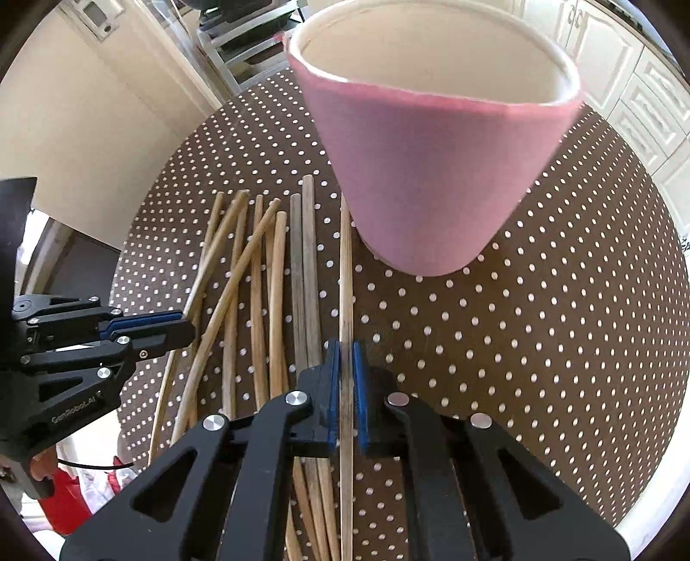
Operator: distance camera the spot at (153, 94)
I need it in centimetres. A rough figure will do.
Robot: Close to 19 centimetres.
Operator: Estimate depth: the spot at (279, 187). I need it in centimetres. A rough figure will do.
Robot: Somewhere near 17 centimetres.
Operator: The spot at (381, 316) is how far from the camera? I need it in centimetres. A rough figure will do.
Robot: 14 centimetres or so.
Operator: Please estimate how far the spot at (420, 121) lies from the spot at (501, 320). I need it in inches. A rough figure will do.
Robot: My estimate is 5 inches.
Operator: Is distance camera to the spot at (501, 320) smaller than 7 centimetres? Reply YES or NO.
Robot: NO.
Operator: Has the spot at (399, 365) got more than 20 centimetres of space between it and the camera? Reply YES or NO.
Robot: NO.
